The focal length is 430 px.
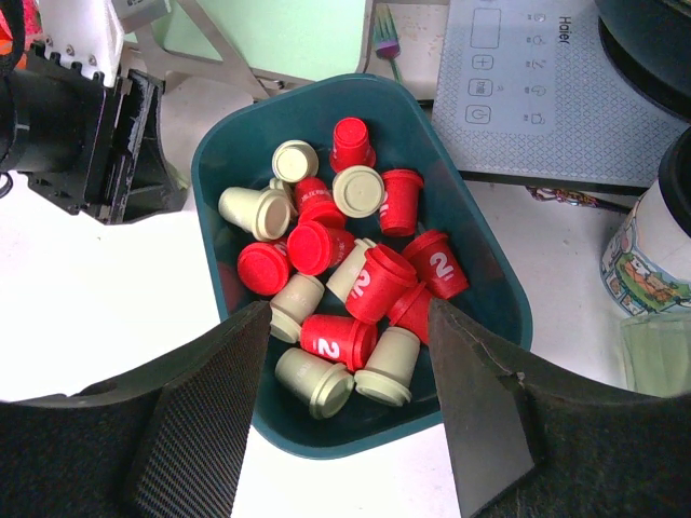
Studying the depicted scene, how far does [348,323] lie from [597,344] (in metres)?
0.162

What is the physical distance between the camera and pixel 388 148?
0.343 metres

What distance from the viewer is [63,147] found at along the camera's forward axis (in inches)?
9.52

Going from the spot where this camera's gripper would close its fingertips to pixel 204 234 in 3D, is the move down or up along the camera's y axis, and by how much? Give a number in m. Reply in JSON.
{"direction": "up", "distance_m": 0.035}

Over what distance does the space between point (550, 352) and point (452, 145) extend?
0.499ft

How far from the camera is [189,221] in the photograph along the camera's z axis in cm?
35.0

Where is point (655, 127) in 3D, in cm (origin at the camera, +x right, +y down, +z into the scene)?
(20.3, -8.8, 27.7)

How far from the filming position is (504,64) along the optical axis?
31.5 centimetres

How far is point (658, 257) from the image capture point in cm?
22.2

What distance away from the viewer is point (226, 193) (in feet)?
0.966

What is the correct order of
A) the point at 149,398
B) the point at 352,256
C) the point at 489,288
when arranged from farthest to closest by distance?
the point at 352,256 > the point at 489,288 > the point at 149,398

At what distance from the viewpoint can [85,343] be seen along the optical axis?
318 mm

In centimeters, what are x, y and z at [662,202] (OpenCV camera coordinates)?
(15.4, -2.9, 20.6)

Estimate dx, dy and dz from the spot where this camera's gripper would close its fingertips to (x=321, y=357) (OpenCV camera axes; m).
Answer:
(-0.012, 0.043, 0.120)

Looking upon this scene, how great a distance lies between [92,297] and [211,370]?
0.299m

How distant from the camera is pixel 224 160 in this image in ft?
1.033

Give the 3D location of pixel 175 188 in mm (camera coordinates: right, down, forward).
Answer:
(-129, -55, 314)

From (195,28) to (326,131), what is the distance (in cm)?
13.3

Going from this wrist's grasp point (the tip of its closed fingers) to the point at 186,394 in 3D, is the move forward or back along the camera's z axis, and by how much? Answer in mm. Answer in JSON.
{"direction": "back", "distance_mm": 72}

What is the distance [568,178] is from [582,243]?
56mm

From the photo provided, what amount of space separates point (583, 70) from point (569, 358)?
0.672 ft

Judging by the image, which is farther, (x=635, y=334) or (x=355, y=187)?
(x=355, y=187)

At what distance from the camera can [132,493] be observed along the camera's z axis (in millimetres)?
63

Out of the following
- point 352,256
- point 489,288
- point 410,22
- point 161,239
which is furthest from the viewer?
point 410,22

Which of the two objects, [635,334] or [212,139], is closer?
[635,334]

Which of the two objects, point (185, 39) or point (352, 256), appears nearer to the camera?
point (352, 256)

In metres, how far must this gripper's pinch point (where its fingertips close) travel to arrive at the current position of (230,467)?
0.060
